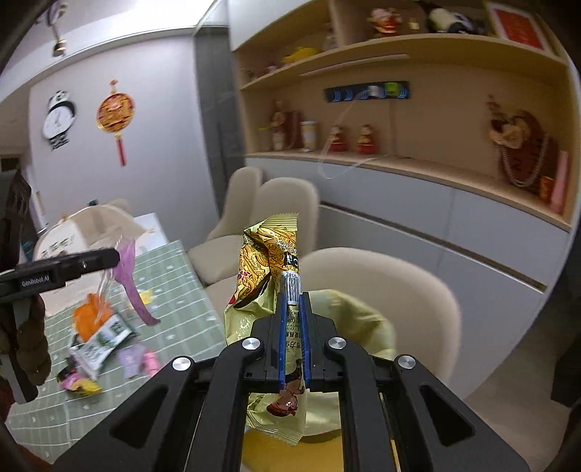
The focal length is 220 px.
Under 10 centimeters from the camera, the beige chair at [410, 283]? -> no
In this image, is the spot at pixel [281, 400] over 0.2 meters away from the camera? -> no
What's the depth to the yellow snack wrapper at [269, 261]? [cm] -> Somewhere near 14.0 centimeters.
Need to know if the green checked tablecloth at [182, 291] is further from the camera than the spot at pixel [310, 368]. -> yes
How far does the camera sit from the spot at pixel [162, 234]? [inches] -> The depth is 33.9 inches.
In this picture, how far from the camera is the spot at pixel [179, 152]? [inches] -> Approximately 72.0 inches.
